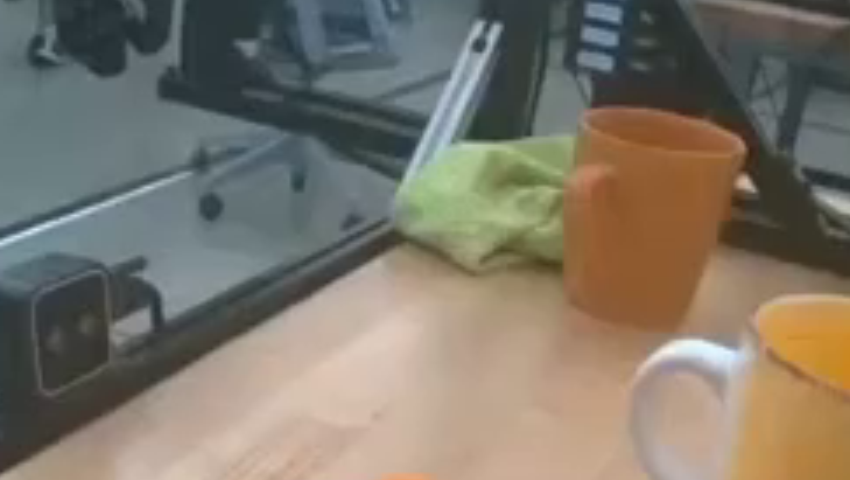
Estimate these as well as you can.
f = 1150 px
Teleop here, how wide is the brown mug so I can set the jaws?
around 8.0 cm
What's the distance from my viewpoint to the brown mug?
around 56.4 cm
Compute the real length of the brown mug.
around 11.9 cm
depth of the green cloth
around 66.3 cm
